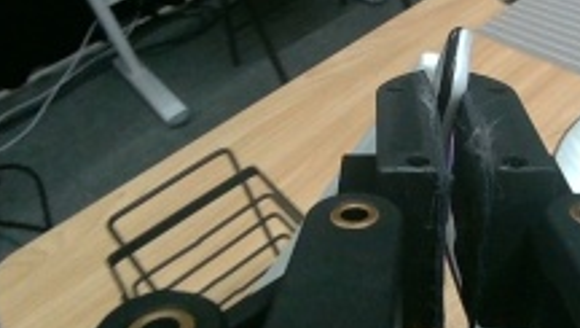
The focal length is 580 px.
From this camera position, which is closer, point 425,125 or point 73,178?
point 425,125

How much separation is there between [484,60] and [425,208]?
482 millimetres

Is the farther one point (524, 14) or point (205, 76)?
point (205, 76)

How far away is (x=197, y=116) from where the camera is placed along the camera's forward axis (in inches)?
67.41

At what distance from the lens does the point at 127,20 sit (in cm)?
219.3

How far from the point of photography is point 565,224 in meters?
0.068

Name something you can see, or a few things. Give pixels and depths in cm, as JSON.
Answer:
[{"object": "thin spoon handle", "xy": [455, 65], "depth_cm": 9.9}]

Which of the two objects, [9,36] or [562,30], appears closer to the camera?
[562,30]

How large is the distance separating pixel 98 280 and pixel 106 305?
0.088 ft

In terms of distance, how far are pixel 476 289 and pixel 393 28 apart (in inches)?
21.84

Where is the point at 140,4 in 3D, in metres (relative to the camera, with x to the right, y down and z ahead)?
(-0.535, -0.588, 2.200)

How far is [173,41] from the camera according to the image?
6.841 feet

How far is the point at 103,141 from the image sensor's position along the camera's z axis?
5.799 ft

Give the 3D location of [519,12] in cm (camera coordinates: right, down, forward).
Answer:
(23.4, -15.5, 55.8)

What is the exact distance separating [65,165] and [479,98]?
5.773ft

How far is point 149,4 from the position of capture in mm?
2217

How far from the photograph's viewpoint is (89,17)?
6.909ft

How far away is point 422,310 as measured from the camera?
0.084m
